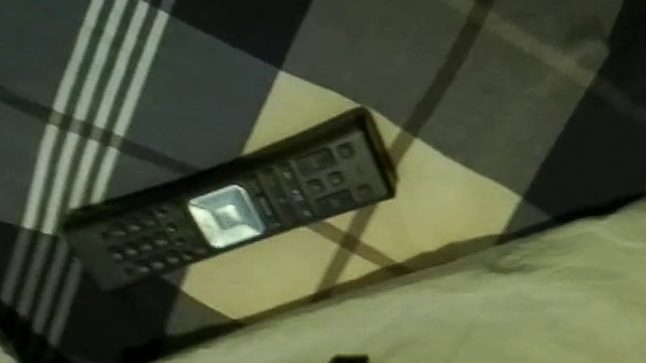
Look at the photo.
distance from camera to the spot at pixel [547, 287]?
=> Roughly 45.8 centimetres
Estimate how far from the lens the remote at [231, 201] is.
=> Roughly 48.4 centimetres
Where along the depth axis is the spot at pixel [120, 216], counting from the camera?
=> Roughly 49.4 centimetres
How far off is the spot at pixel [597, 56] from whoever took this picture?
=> Roughly 46.5 centimetres
